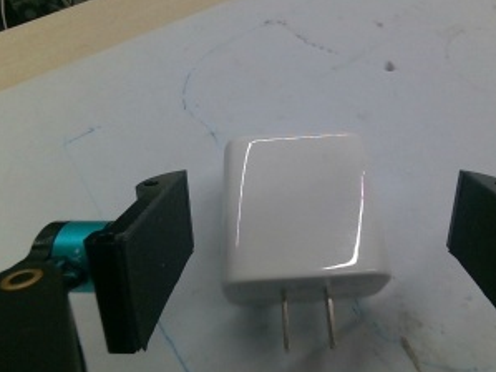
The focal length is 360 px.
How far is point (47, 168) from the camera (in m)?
0.143
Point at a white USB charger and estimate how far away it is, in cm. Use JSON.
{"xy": [302, 215], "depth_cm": 10.4}
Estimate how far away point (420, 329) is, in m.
0.114
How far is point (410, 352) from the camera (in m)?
0.110
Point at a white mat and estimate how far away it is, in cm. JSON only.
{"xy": [453, 82], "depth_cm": 17.1}
